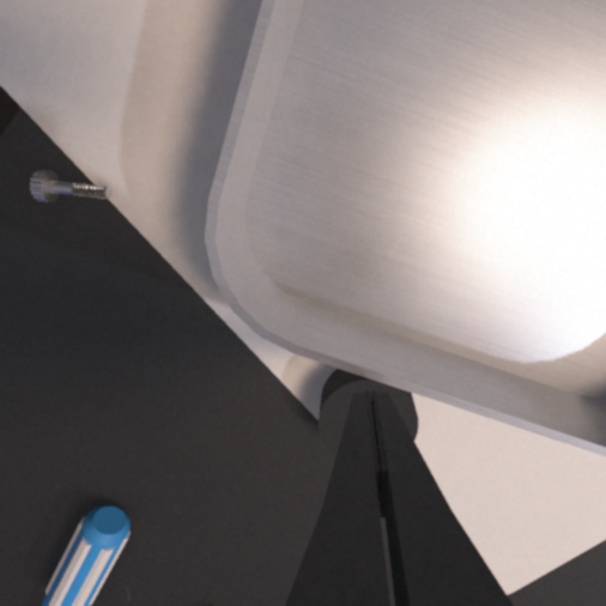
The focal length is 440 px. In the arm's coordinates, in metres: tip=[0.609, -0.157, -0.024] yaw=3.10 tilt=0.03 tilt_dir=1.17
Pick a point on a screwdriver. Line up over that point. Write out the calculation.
Screwdriver: at (89, 557)
Where the gripper would land: (364, 344)
Offset right in the picture ≈ -0.120 m
Offset up in the picture ≈ -0.096 m
Picture right, in the arm's axes = (cos(yaw), sin(yaw)) = (cos(3.10), sin(3.10)) = (-0.999, 0.042)
Picture up, in the arm's axes = (-sin(yaw), cos(yaw)) = (-0.042, -0.999)
Move = offset right × picture right + offset up × picture up = -0.120 × (-0.999, 0.042) + (-0.096) × (-0.042, -0.999) = (0.124, 0.091) m
Goal = tip + move = (0.609, -0.157) + (0.124, 0.091) = (0.733, -0.066) m
Distance to move = √(0.124² + 0.091²) = 0.154 m
Lined up to begin with (within 0.02 m)? 0.154 ≥ 0.02, so no
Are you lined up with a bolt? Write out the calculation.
Bolt: at (53, 187)
Where the gripper would land: (364, 344)
Offset right in the picture ≈ -0.120 m
Offset up in the picture ≈ 0.066 m
Picture right, in the arm's axes = (cos(yaw), sin(yaw)) = (cos(3.10), sin(3.10)) = (-0.999, 0.042)
Picture up, in the arm's axes = (-sin(yaw), cos(yaw)) = (-0.042, -0.999)
Move = offset right × picture right + offset up × picture up = -0.120 × (-0.999, 0.042) + 0.066 × (-0.042, -0.999) = (0.117, -0.071) m
Goal = tip + move = (0.609, -0.157) + (0.117, -0.071) = (0.726, -0.228) m
Distance to move = √(0.117² + (-0.071)²) = 0.137 m
Lined up (within 0.02 m)? 0.137 ≥ 0.02, so no
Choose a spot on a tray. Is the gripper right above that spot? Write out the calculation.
Tray: at (464, 176)
Where the gripper would land: (364, 344)
Offset right in the picture ≈ 0.036 m
Offset up in the picture ≈ 0.072 m
Picture right, in the arm's axes = (cos(yaw), sin(yaw)) = (cos(3.10), sin(3.10)) = (-0.999, 0.042)
Picture up, in the arm's axes = (-sin(yaw), cos(yaw)) = (-0.042, -0.999)
Move = offset right × picture right + offset up × picture up = 0.036 × (-0.999, 0.042) + 0.072 × (-0.042, -0.999) = (-0.039, -0.070) m
Goal = tip + move = (0.609, -0.157) + (-0.039, -0.070) = (0.570, -0.227) m
Distance to move = √((-0.039)² + (-0.070)²) = 0.080 m
Lined up (within 0.02 m)? 0.080 ≥ 0.02, so no
